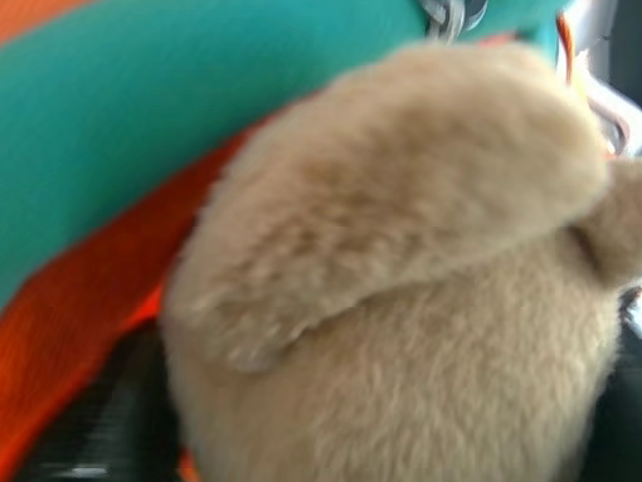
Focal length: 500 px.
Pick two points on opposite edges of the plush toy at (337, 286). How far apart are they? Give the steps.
Physical size: about 5.8 cm
Edges: (200, 217), (591, 415)
Apparent size = sqrt((591 - 200)^2 + (415 - 217)^2) = 438 px
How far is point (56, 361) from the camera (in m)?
0.079
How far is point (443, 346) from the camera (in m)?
0.060
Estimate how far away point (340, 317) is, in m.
0.061
